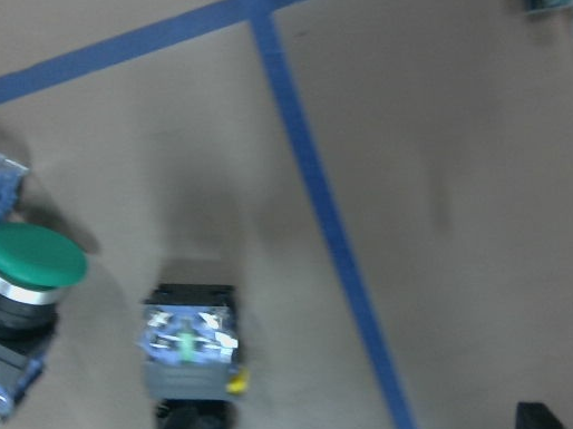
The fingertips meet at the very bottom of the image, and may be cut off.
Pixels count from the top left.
[INFO] Camera frame vertical offset sign from the tool axis for the green button at (34, 255): Up.
[INFO] forward gap from the gripper tips along the tool axis to the green button at (34, 255): 0.036 m.
[INFO] the green button at (34, 255) side relative to gripper (left/right): Left.
